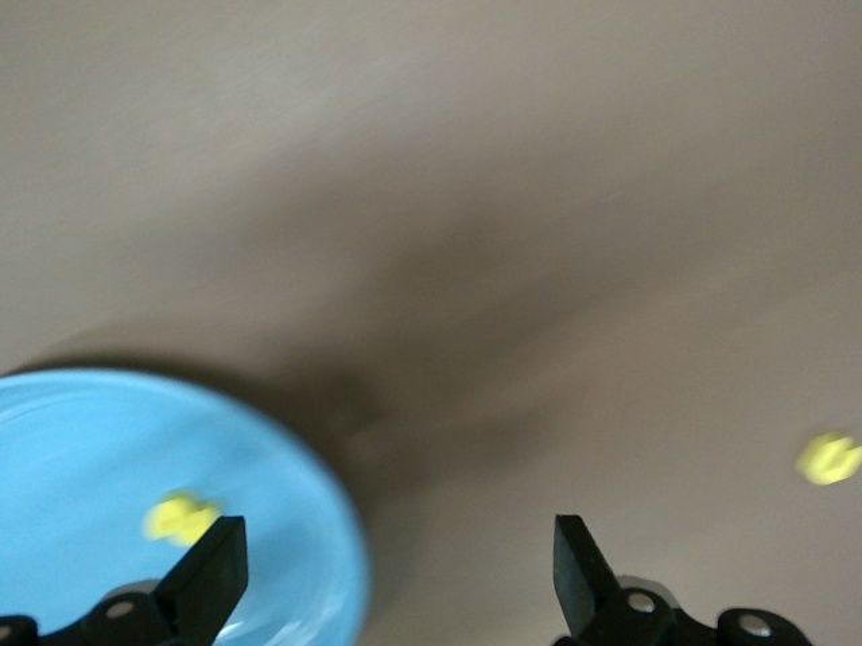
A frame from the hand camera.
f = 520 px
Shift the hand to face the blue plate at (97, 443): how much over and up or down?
12.5 cm left, then 1.2 cm up.

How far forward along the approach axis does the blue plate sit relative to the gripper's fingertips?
4.5 cm.

